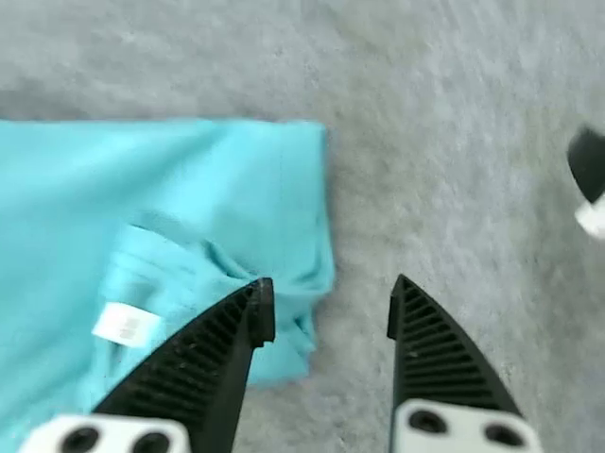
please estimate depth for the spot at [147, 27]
20.8 cm.

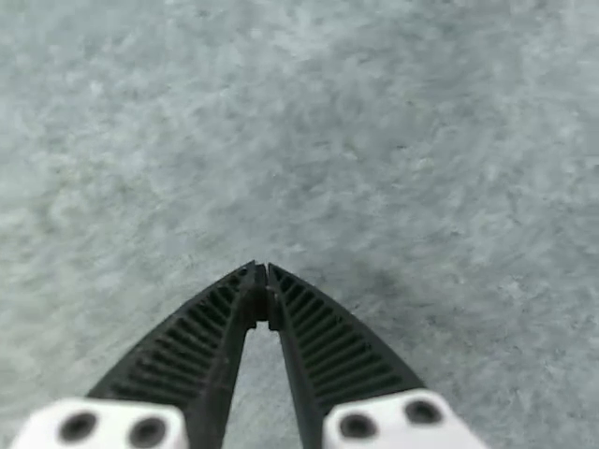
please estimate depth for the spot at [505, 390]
15.5 cm.

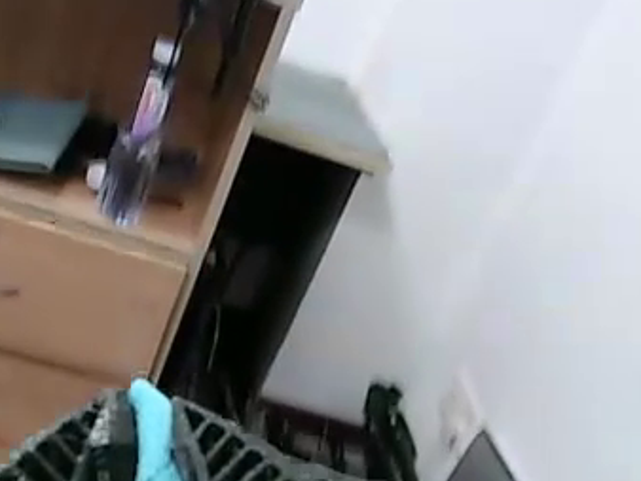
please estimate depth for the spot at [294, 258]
151.0 cm.

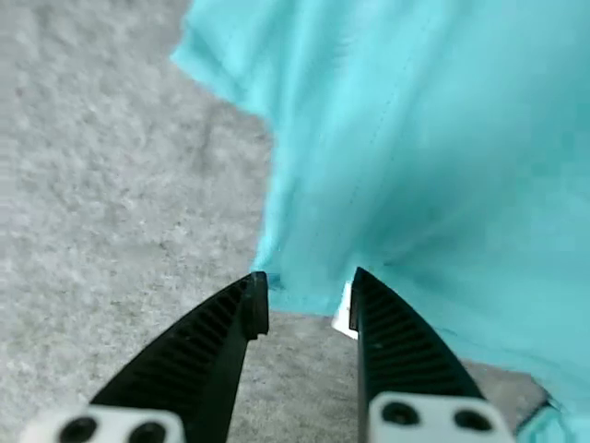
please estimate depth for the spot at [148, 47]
11.6 cm.

